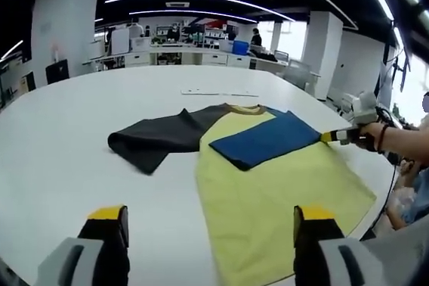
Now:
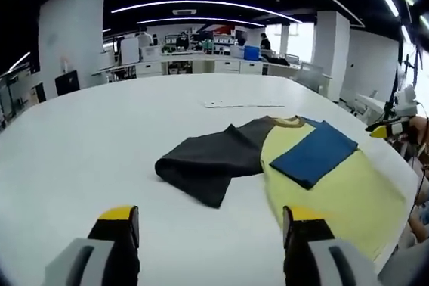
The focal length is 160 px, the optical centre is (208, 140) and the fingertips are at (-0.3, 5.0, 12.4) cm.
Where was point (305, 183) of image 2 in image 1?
[239, 163]
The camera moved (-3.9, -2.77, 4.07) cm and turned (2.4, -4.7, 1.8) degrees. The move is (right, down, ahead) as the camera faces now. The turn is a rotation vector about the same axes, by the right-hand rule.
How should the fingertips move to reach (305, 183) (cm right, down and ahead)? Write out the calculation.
In image 1: (239, 163)
Lens distortion: too large to triangulate
Estimated depth ≈ 22.4 cm
Right of the camera ≈ 16.1 cm
Down from the camera ≈ 7.2 cm
From the fingertips = (right, down, depth) - fingertips = (16.1, 7.2, 22.4) - (-0.3, 5.0, 12.4) = (16.4, 2.2, 10.0) cm
If I closed now, would that point be between the fingertips? no
